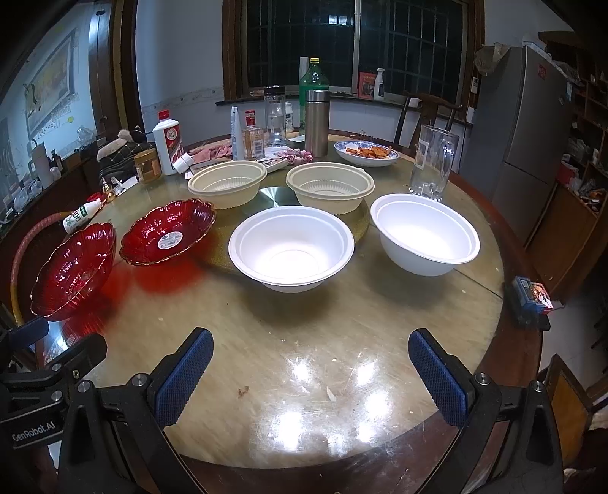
Of the surface at (245,78) and the surface at (501,223), the lower depth value goes to the surface at (501,223).
A string stretched from the surface at (364,64) to the surface at (489,160) would measure 1.093 meters.
Along the optical axis, the surface at (288,225) is offset behind the surface at (133,394) by 0.238 meters.
The 3D distance between the surface at (288,225) and the surface at (133,394) comes to 0.257 meters.
A straight line from the surface at (331,88) to the surface at (245,78) would be 0.661 meters long.
The camera sees the surface at (364,64) at a depth of 1.177 meters.
